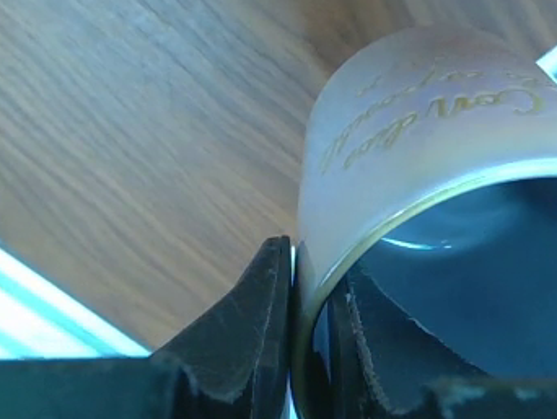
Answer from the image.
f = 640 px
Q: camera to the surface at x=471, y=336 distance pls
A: 16.7 centimetres
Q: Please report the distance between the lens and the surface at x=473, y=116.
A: 11.8 centimetres
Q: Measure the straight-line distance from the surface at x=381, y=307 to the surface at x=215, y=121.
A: 20.8 centimetres
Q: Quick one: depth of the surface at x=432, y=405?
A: 3.4 centimetres
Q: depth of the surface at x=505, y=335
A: 16.5 centimetres
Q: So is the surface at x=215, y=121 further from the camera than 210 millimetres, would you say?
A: yes
